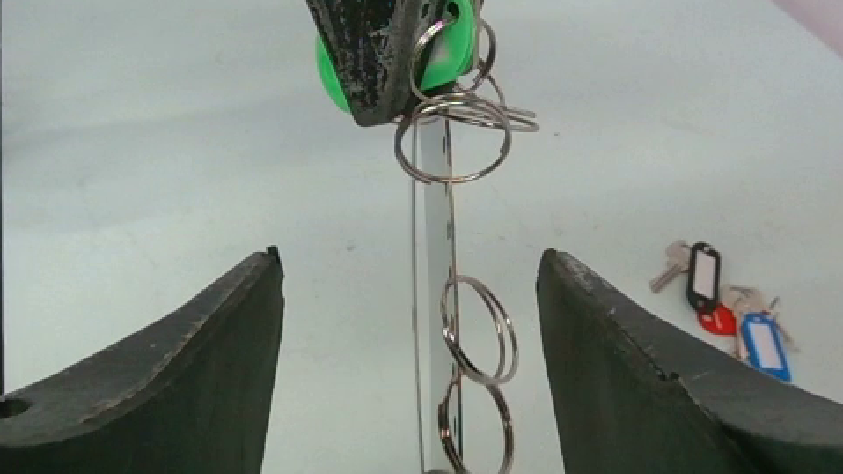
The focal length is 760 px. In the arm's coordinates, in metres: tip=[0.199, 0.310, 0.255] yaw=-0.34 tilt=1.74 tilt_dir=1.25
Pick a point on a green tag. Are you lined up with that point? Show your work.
Green tag: at (458, 36)
Spot straight below the gripper: below the picture
Error right in the picture ~ 0.003 m
Error up in the picture ~ 0.018 m
Picture right, in the arm's axes = (cos(yaw), sin(yaw)) = (cos(-0.34), sin(-0.34)) = (0.943, -0.333)
Picture up, in the arm's axes = (-sin(yaw), cos(yaw)) = (0.333, 0.943)
Move = error right * picture right + error up * picture up = 0.003 * (0.943, -0.333) + 0.018 * (0.333, 0.943) = (0.009, 0.016) m
Goal = tip + move = (0.199, 0.310) + (0.009, 0.016) = (0.208, 0.326) m
Distance to move = sqrt(0.009**2 + 0.016**2) = 0.018 m
Lined up (within 0.02 m)? 0.018 < 0.02, so yes
